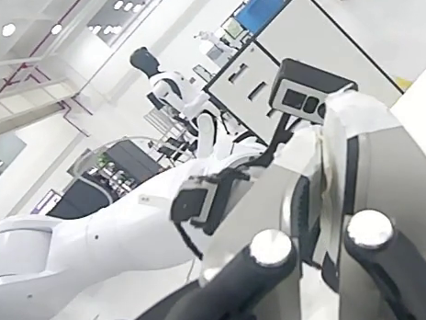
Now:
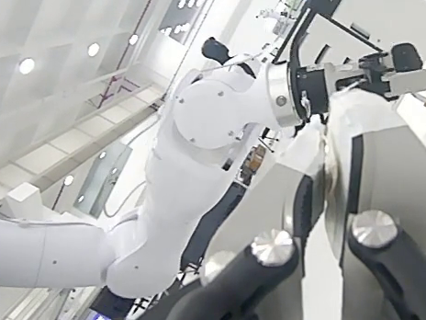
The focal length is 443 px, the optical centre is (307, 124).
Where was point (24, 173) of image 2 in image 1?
out of view
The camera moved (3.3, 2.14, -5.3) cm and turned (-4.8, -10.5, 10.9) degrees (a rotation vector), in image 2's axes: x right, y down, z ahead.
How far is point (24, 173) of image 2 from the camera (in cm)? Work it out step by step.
Same point in image 1: out of view, so can't triangulate
Estimated depth ≈ 516.1 cm
